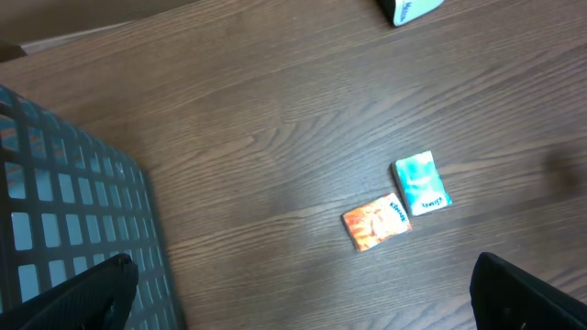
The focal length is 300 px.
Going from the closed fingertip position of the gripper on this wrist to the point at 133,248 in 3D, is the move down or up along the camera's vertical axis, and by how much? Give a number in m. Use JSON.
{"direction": "down", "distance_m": 0.058}

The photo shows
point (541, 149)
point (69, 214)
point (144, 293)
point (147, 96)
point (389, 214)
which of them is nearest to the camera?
point (144, 293)

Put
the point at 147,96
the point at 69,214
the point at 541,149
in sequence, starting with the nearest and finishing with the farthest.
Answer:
the point at 69,214 → the point at 541,149 → the point at 147,96

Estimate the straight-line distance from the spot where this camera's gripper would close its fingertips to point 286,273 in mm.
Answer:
331

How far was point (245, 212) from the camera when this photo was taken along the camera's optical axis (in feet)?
1.40

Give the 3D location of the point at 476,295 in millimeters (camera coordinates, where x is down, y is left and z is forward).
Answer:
(38, -53, 86)

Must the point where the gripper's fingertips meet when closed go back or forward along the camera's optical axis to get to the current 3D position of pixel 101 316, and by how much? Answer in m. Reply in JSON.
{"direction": "back", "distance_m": 0.018}

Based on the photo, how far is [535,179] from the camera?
39.4 cm

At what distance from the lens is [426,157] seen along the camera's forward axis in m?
0.39

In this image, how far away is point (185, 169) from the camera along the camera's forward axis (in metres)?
0.45

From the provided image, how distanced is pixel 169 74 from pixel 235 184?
0.21 metres

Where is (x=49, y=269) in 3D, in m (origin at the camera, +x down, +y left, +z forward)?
(0.072, 0.171, 0.205)

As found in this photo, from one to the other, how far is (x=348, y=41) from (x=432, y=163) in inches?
8.71

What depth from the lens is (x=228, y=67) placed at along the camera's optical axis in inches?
18.36

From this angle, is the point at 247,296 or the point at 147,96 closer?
the point at 247,296

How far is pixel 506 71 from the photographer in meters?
0.42

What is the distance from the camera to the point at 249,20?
1.564ft

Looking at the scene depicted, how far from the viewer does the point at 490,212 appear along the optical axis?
39.3 cm

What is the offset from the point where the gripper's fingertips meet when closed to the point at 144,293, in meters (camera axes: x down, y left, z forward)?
(0.006, 0.045, -0.004)

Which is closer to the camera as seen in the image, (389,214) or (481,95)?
(389,214)

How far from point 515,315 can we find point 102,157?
36.6cm

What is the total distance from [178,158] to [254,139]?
120 millimetres

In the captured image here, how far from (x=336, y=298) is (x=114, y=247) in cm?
27.2

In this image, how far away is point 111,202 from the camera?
1.030ft

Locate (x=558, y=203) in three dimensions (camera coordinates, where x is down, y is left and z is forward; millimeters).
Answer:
(50, -346, 387)

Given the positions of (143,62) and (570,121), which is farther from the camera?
(143,62)

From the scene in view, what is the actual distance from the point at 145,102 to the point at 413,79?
1.355ft
